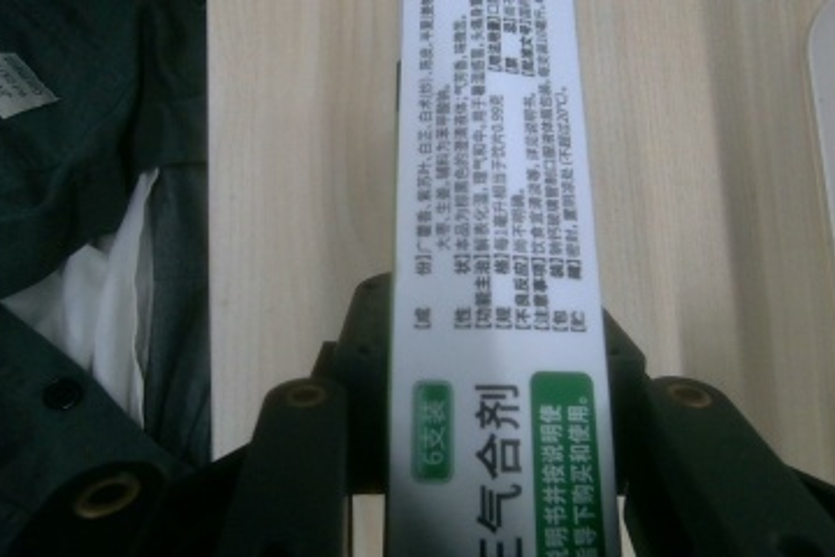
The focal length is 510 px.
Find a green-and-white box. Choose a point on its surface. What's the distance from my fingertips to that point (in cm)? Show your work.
Where the fingertips would meet: pixel (458, 307), depth ≈ 11.2 cm
Green-and-white box: pixel (502, 279), depth ≈ 7.6 cm
Forward = object depth - fingertip depth = 7.6 - 11.2 = -3.6 cm
Right of the fingertips ≈ 0.4 cm
Down from the fingertips ≈ -0.6 cm
Total distance = sqrt(forward^2 + right^2 + down^2) = sqrt((-3.6)^2 + 0.4^2 + (-0.6)^2) = 3.7 cm
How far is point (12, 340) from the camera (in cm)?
22.9
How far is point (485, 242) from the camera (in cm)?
7.7
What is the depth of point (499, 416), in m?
0.070
